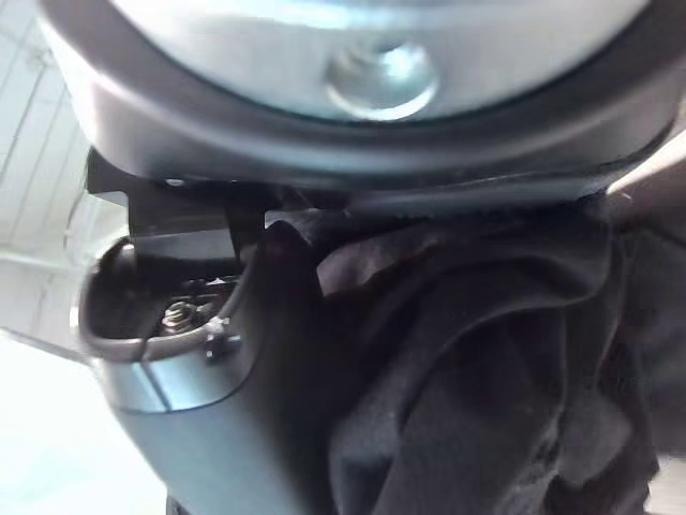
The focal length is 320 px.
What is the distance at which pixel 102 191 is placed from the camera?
0.070 meters

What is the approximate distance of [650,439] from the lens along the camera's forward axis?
0.372ft

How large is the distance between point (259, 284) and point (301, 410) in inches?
1.14

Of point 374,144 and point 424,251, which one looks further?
point 424,251

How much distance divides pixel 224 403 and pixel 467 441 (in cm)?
5.0

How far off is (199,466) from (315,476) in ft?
0.082

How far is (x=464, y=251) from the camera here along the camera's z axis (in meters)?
0.077

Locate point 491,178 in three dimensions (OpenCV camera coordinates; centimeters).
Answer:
(2.7, -1.6, 6.3)

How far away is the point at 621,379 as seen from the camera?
11.8 cm

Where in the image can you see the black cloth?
(482, 376)

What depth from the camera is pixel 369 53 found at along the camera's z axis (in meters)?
0.047

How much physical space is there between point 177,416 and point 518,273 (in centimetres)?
7.7

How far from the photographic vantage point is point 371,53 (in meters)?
0.047

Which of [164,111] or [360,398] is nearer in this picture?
[164,111]

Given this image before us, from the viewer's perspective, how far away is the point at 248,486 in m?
0.069

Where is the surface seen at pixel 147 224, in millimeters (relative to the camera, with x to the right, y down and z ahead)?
(-41, -8, 67)

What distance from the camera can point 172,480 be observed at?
2.77 inches

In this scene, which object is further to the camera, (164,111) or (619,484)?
(619,484)
